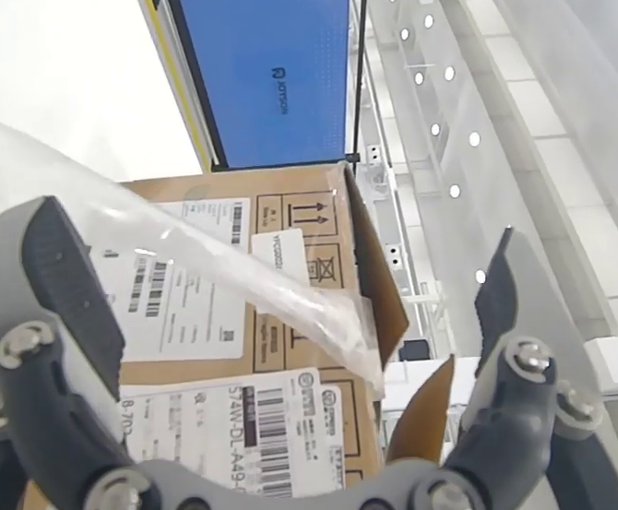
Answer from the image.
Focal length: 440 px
Next, the distance between the surface at (375, 427) and the surface at (524, 72). In feet, please. 26.2
Between the surface at (615, 342) and the surface at (524, 72), what's closest to the camera? surface at (615, 342)
How far away does the surface at (609, 86) sit from the point where this was shot in feet? 18.9
Measured from the camera, is the surface at (375, 427) farther than the surface at (425, 39)? No
For this image, determine the depth of the surface at (255, 144). In feet, please. 10.1
Check whether the distance from the camera to the surface at (53, 463) is below 0.44 ft. Yes
